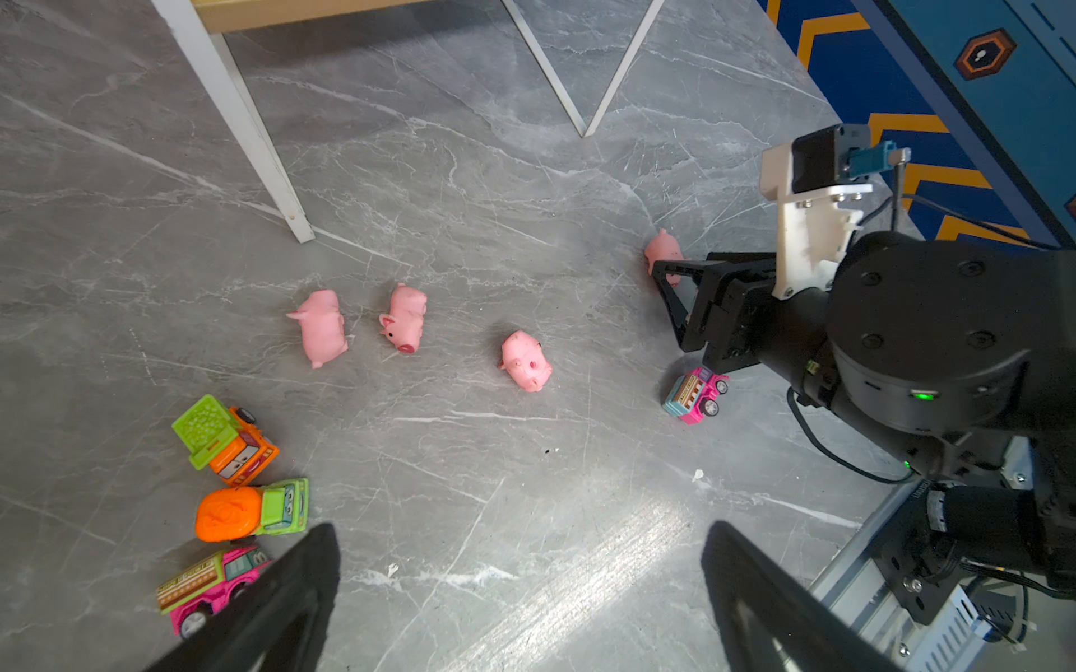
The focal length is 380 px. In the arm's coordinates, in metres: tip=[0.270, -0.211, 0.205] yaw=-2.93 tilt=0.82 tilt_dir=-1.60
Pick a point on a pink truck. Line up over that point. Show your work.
Pink truck: at (203, 589)
Going straight down, the gripper lands at: (456, 495)
Gap right in the image ≈ -0.135 m
Gap up in the image ≈ -0.038 m
Image right, in the arm's axes = (cos(yaw), sin(yaw)) = (cos(-2.93), sin(-2.93)) = (-0.978, -0.210)
Image up, in the arm's axes = (-sin(yaw), cos(yaw)) = (0.210, -0.978)
Move = gap right × image right + gap up × image up = -0.135 × (-0.978, -0.210) + (-0.038) × (0.210, -0.978) = (0.124, 0.066) m
Goal = tip + move = (0.270, -0.211) + (0.124, 0.066) = (0.394, -0.145) m
Distance to move = √(0.124² + 0.066²) = 0.140 m
Lined up before moving (within 0.02 m)? 0.140 ≥ 0.02, so no
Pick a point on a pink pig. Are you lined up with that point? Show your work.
Pink pig: at (319, 316)
Going straight down, the gripper lands at: (456, 495)
Gap right in the image ≈ -0.098 m
Gap up in the image ≈ 0.109 m
Image right, in the arm's axes = (cos(yaw), sin(yaw)) = (cos(-2.93), sin(-2.93)) = (-0.978, -0.210)
Image up, in the arm's axes = (-sin(yaw), cos(yaw)) = (0.210, -0.978)
Move = gap right × image right + gap up × image up = -0.098 × (-0.978, -0.210) + 0.109 × (0.210, -0.978) = (0.119, -0.086) m
Goal = tip + move = (0.270, -0.211) + (0.119, -0.086) = (0.389, -0.297) m
Distance to move = √(0.119² + (-0.086)²) = 0.147 m
Lined up (within 0.02 m)? 0.147 ≥ 0.02, so no
